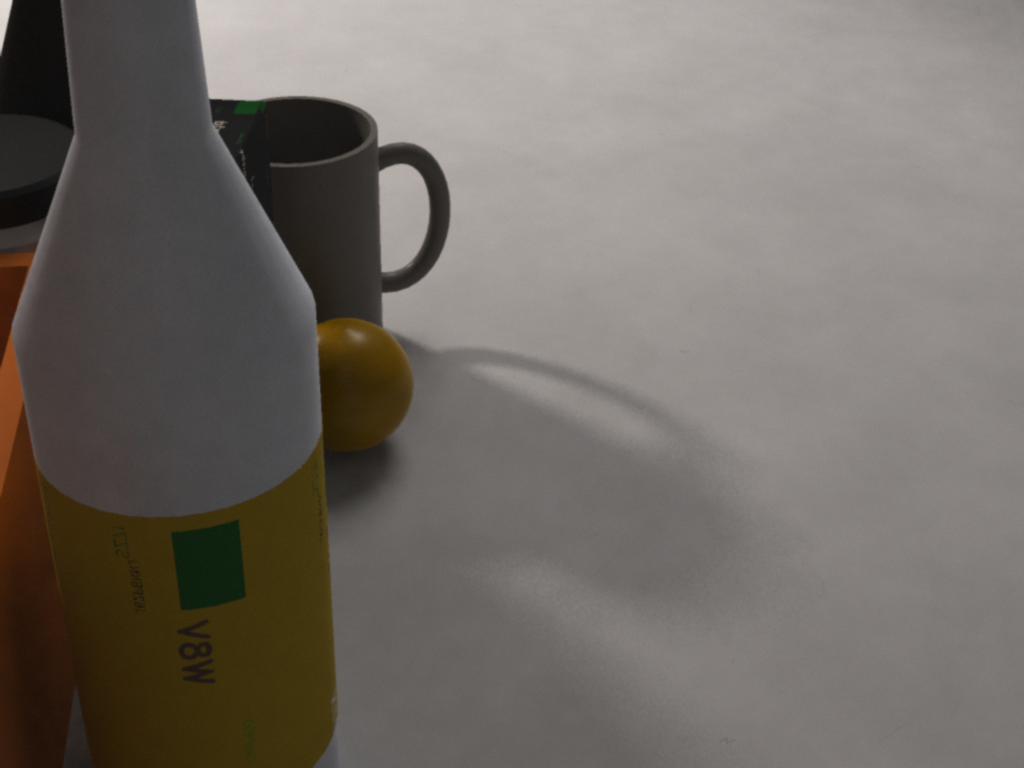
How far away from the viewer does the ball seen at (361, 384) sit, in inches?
Approx. 24.3in
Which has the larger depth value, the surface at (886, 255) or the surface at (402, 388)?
The surface at (886, 255)
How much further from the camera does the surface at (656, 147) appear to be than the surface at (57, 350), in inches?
Approx. 21.8in
